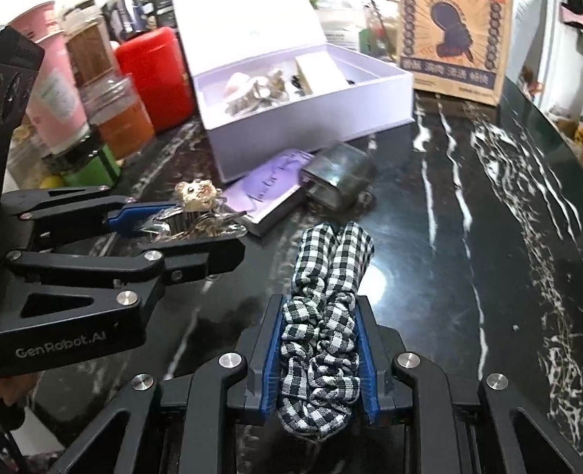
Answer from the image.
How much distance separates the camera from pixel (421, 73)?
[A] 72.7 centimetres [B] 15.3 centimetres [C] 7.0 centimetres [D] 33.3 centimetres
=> D
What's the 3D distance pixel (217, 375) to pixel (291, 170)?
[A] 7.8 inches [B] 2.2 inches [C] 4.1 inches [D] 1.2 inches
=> A
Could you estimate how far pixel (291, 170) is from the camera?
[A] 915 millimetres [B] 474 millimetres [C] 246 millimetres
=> C
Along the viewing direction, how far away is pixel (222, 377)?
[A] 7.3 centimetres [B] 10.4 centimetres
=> A
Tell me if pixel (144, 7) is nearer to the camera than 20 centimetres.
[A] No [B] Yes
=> A
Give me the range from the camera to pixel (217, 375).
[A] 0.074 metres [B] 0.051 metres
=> A
